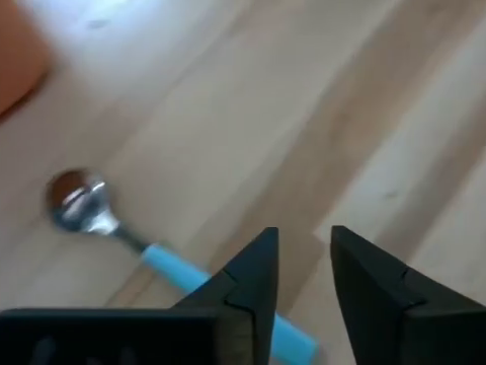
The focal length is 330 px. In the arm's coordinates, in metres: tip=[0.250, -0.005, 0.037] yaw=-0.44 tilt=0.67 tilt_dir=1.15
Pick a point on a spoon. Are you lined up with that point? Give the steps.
Spoon: pixel (79, 209)
Where the gripper would land, going straight down: (301, 258)
Offset right in the image ≈ -0.112 m
Offset up in the image ≈ 0.024 m
Image right, in the arm's axes = (cos(yaw), sin(yaw)) = (cos(-0.44), sin(-0.44)) = (0.905, -0.426)
Image up, in the arm's axes = (-sin(yaw), cos(yaw)) = (0.426, 0.905)
Move = offset right · image right + offset up · image up = -0.112 · (0.905, -0.426) + 0.024 · (0.426, 0.905) = (-0.091, 0.069) m
Goal = tip + move = (0.250, -0.005) + (-0.091, 0.069) = (0.159, 0.064) m
Length of the move = √((-0.091)² + 0.069²) = 0.114 m
Lined up (within 0.02 m)? 0.114 ≥ 0.02, so no
